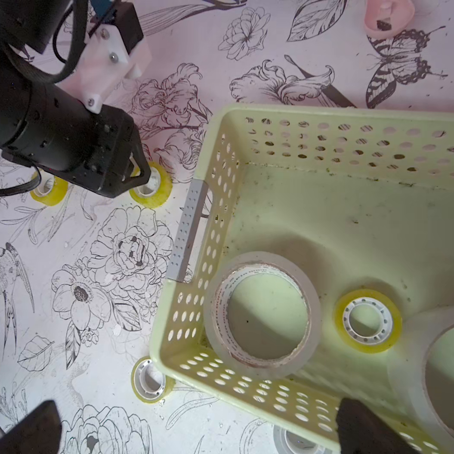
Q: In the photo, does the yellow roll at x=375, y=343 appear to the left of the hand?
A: Nope.
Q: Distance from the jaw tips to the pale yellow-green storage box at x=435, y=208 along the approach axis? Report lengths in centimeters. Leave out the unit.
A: 18.1
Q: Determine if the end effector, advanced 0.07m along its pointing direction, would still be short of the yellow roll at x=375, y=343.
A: Yep.
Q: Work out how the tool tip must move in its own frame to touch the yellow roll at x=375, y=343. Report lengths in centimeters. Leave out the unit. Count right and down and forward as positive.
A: [14.1, 7.8, 11.9]
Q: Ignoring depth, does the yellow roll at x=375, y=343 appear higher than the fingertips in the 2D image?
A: Yep.
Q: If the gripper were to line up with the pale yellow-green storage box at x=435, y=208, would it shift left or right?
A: right
